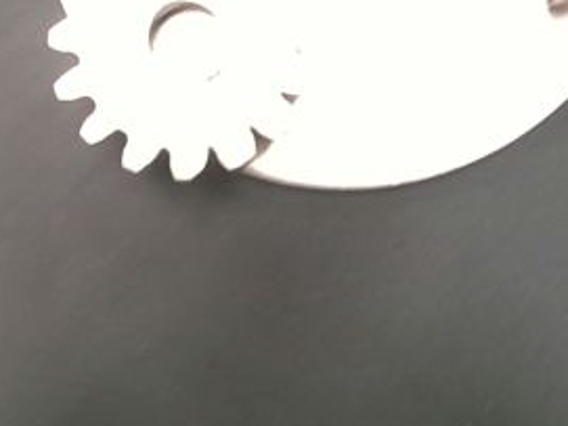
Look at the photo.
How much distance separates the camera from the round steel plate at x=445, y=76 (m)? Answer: 0.187 m
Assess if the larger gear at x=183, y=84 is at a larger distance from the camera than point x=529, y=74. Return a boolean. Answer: False
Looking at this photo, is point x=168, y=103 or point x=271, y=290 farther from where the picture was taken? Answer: Point x=271, y=290
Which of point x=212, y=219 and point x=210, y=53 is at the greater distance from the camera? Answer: Point x=212, y=219
